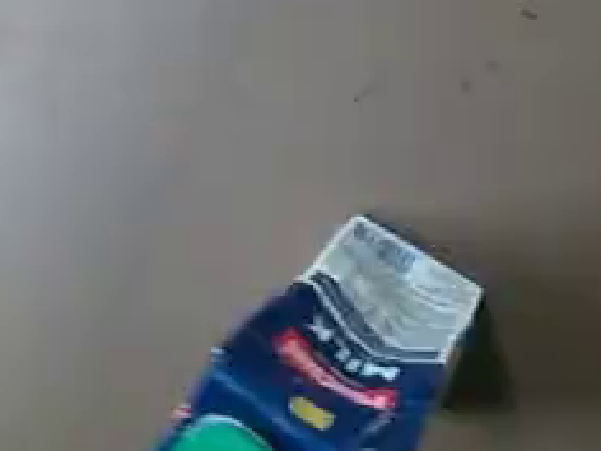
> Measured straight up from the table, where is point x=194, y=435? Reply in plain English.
It's 19.0 centimetres up.
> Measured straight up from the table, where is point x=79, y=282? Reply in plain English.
It's 0.0 centimetres up.
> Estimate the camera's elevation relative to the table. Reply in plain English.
It's 45.8 centimetres up.
